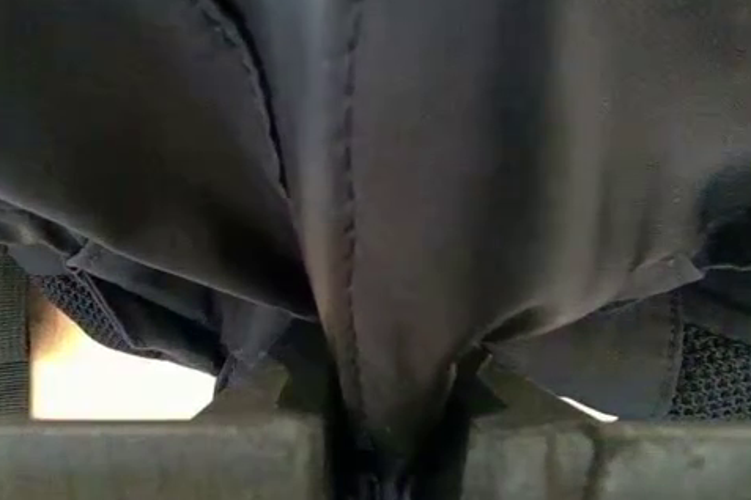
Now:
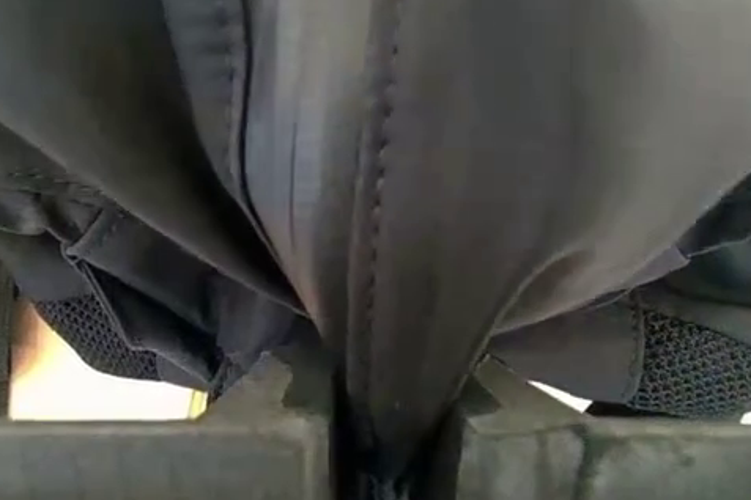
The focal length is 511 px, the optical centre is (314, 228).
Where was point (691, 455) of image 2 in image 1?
on the gripper
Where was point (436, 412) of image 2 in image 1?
on the gripper
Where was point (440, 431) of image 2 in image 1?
on the gripper
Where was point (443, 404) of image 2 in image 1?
on the gripper
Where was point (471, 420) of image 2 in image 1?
on the gripper
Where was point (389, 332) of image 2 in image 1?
moved
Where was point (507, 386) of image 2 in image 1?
on the gripper
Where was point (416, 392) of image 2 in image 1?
on the gripper
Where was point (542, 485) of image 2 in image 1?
on the gripper
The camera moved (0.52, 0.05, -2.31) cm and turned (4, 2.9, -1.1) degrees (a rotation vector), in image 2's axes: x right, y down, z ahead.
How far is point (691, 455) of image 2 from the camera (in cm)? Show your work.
Same point in image 1: it moves with the camera, so can't triangulate
Estimated depth ≈ 3.4 cm
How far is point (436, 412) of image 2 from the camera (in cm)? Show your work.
Same point in image 1: it moves with the camera, so can't triangulate
Estimated depth ≈ 6.3 cm
